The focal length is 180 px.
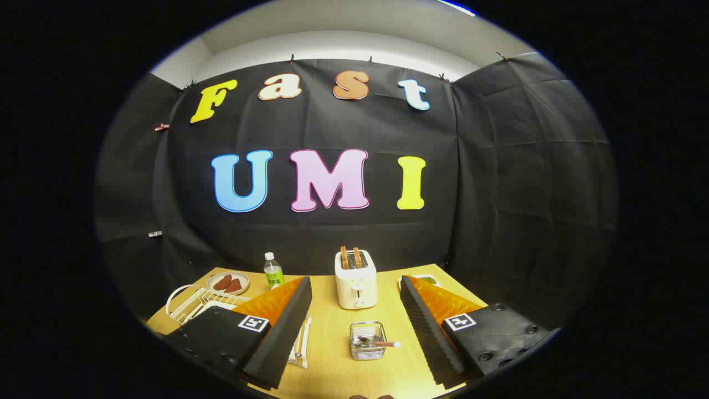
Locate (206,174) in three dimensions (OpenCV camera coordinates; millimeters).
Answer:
(-753, -185, 637)

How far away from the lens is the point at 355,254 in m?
0.581

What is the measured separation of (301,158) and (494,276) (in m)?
1.225

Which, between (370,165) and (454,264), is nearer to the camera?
(370,165)

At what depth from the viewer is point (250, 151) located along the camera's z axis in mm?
689

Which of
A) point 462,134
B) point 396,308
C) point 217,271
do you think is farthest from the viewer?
point 462,134

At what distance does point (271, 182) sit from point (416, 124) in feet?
2.688

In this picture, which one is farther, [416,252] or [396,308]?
[416,252]

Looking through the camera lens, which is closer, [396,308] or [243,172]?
[396,308]

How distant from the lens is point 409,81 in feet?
2.792

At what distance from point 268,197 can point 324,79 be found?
0.769 m

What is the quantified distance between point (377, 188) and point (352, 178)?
132 millimetres

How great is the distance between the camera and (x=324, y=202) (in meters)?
0.788

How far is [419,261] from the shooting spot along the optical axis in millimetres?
933

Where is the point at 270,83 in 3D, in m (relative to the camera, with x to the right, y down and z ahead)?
(-0.488, -0.768, 0.666)

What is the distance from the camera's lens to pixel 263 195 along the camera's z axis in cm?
72.1

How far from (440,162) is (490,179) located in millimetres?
317

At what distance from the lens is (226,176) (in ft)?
2.194

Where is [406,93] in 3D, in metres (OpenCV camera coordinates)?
(0.280, -0.771, 0.852)

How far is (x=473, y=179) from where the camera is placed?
35.29 inches

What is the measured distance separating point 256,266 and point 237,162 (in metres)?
0.575

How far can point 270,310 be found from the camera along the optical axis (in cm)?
8.4

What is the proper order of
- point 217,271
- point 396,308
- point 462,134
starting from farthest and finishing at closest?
point 462,134
point 217,271
point 396,308
